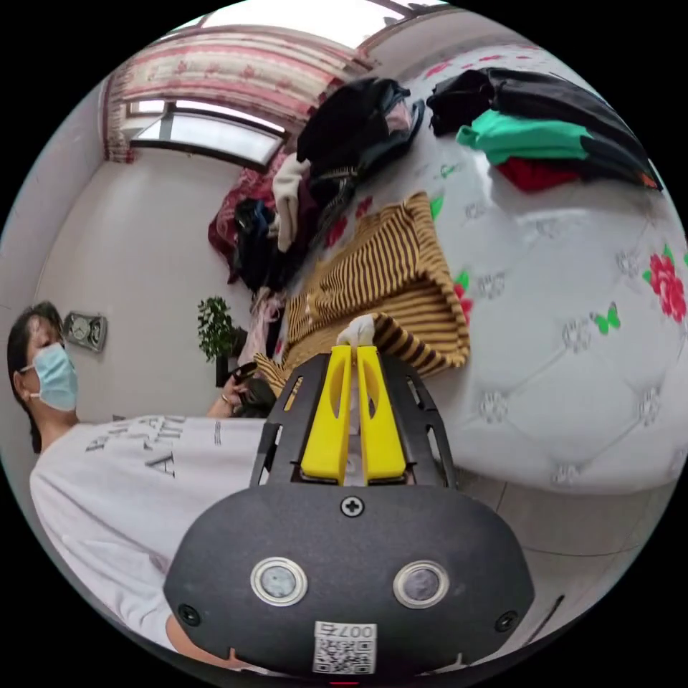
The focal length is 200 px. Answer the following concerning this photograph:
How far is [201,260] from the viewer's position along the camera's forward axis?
3.973ft

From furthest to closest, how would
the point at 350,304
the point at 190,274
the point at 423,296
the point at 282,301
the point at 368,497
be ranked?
the point at 190,274, the point at 282,301, the point at 350,304, the point at 423,296, the point at 368,497

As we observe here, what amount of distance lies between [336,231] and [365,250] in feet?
0.86

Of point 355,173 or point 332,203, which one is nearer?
point 355,173

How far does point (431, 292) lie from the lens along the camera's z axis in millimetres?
230

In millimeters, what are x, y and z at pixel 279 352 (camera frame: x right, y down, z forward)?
(-227, 6, 725)

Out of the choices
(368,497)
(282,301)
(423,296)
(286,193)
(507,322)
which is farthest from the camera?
(282,301)

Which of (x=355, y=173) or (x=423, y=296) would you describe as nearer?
(x=423, y=296)

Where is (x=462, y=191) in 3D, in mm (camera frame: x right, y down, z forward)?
(178, -232, 207)

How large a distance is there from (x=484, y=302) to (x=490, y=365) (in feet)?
0.22

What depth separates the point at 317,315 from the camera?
45.5 cm

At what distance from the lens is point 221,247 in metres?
1.25

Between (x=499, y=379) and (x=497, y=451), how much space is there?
68 mm

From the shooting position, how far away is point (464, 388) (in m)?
0.18

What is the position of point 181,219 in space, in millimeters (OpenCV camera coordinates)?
(-1295, -1060, 1109)

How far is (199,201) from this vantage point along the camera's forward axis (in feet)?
3.88

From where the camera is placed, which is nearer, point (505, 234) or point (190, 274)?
point (505, 234)

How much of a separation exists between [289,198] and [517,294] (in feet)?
1.98

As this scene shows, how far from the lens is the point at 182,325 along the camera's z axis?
1.12 m

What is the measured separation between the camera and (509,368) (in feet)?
0.47

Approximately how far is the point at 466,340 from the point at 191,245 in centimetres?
180.3

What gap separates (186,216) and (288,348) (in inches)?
64.15

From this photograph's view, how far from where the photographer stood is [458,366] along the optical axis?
0.17 m
